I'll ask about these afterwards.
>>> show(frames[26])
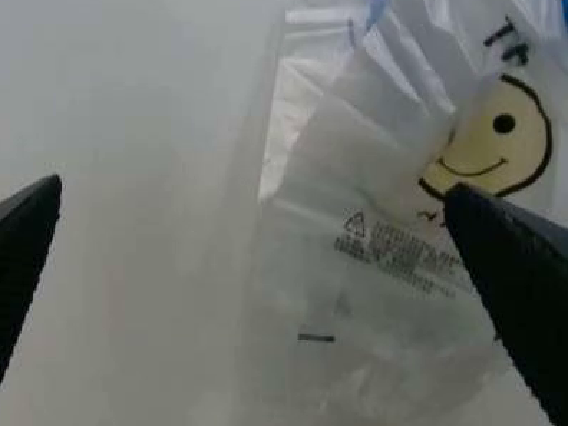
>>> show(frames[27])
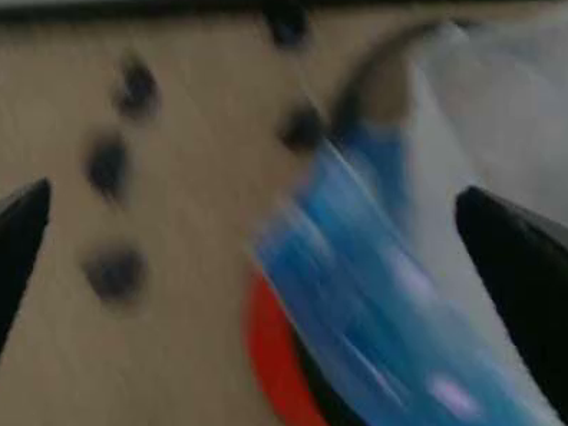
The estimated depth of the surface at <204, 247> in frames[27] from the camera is 502mm.
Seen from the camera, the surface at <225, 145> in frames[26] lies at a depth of 477mm.
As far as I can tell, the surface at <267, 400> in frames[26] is 542mm from the camera.
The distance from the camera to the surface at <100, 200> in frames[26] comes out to 462mm.
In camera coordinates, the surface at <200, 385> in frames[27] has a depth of 469mm.
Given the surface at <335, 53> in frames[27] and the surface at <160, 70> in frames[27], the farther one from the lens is the surface at <335, 53> in frames[27].
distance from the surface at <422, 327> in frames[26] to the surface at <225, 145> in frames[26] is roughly 238mm
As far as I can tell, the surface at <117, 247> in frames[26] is 477mm from the camera.
